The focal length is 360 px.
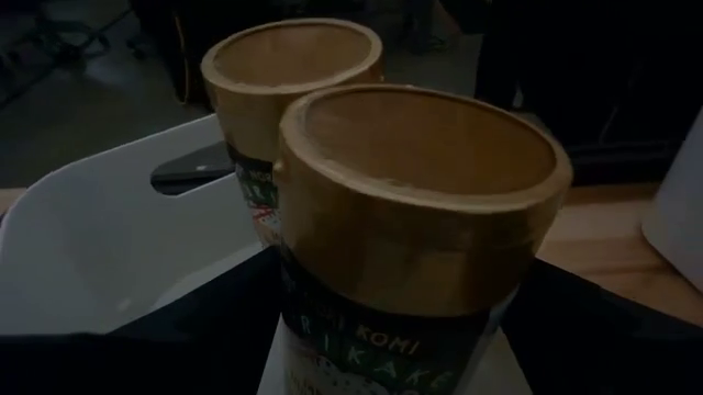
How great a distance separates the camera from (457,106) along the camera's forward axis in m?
0.093

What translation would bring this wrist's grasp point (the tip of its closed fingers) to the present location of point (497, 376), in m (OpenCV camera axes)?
(0.050, 0.055, 0.039)

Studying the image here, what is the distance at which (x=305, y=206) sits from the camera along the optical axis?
0.065 m

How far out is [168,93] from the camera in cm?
217.7

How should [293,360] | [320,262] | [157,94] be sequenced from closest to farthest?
[320,262] < [293,360] < [157,94]

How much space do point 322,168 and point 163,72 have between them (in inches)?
110.31

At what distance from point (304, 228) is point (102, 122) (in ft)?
7.951

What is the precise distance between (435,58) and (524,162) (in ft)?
8.086

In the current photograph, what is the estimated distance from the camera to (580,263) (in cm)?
18.4

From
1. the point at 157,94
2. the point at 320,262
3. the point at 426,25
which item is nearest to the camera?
the point at 320,262

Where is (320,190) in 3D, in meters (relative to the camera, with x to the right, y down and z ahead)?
(-0.006, -0.002, 0.060)

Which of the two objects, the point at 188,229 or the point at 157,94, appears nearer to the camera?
the point at 188,229

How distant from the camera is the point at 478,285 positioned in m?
0.066

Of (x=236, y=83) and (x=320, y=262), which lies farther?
(x=236, y=83)

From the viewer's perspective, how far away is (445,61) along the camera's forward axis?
7.477 feet

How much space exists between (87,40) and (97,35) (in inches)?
3.23

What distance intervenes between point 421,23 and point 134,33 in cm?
227.2

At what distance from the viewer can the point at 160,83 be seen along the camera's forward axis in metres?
2.287

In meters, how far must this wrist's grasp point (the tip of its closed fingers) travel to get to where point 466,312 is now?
0.042

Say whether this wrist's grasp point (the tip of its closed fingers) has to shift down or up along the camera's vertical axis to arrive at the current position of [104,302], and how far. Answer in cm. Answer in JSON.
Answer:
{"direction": "down", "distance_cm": 3.7}

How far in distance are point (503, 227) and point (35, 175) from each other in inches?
87.51

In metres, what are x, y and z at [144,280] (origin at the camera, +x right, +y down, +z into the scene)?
(-0.124, 0.047, 0.208)

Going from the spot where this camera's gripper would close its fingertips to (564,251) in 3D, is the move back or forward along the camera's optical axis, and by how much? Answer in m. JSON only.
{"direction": "forward", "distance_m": 0.080}

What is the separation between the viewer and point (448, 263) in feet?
0.198

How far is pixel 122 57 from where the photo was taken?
2674mm

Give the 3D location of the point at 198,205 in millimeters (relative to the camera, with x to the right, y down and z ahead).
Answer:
(-93, 3, 212)

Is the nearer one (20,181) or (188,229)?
(188,229)
